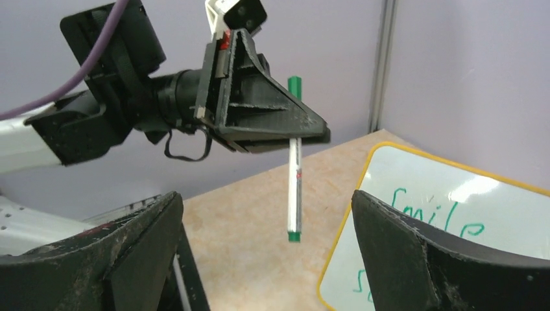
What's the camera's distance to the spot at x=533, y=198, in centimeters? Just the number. 31.9
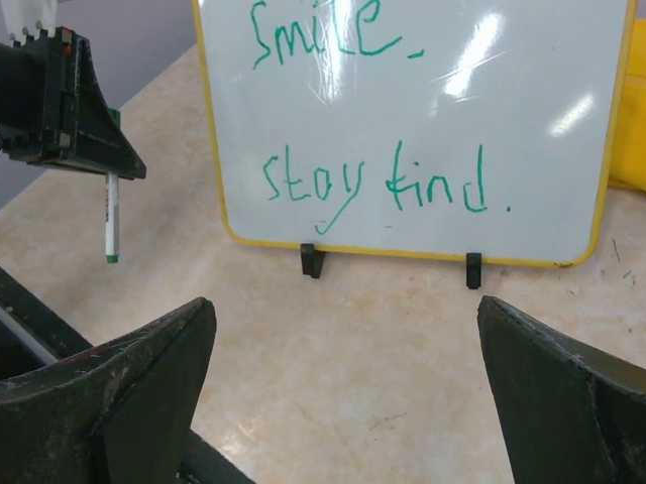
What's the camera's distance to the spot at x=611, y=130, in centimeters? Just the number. 31.0
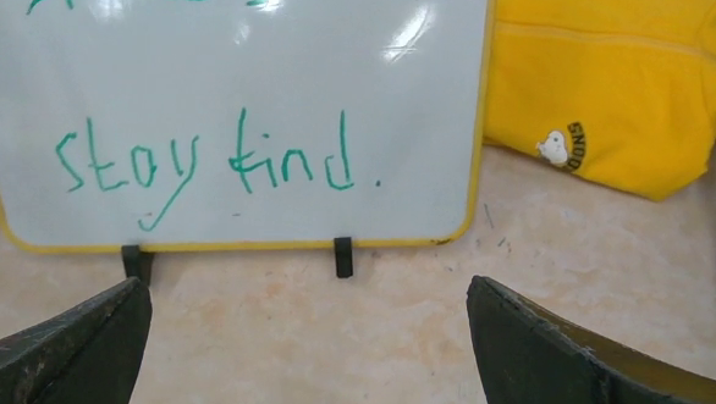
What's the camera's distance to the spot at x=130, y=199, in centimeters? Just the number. 36.8
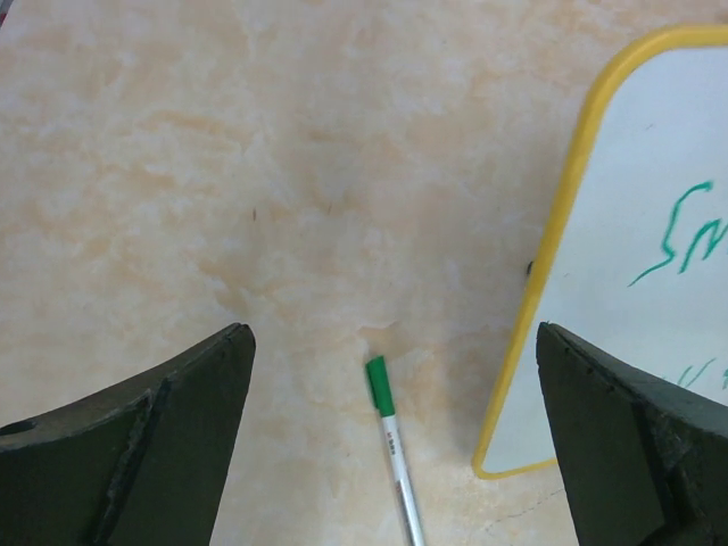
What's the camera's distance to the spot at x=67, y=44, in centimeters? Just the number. 38.2
